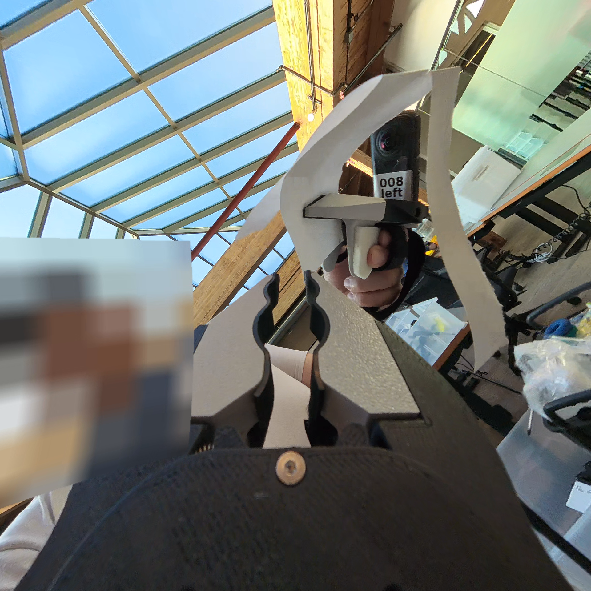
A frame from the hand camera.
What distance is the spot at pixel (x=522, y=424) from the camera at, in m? 1.105 meters
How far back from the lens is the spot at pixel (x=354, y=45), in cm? 358.8 centimeters
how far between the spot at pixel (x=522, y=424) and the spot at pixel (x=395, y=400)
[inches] 60.2 inches
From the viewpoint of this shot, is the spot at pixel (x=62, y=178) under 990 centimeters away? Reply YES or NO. YES
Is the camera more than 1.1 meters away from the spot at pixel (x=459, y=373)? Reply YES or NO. YES
